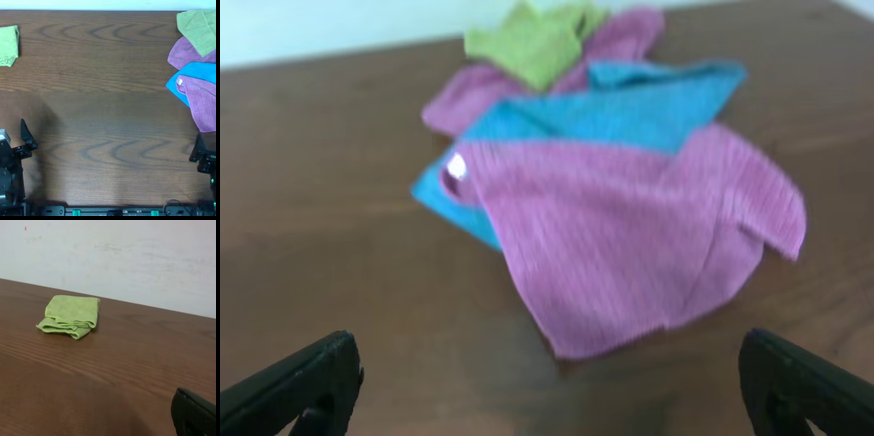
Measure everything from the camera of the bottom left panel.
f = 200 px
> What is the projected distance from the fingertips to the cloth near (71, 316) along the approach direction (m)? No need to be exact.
approx. 0.34 meters
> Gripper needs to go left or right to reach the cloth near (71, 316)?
left
